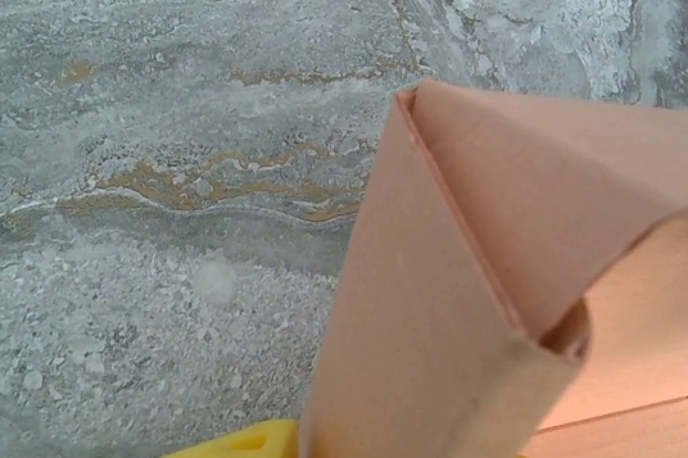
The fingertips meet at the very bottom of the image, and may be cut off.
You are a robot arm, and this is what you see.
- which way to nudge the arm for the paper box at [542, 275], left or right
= right
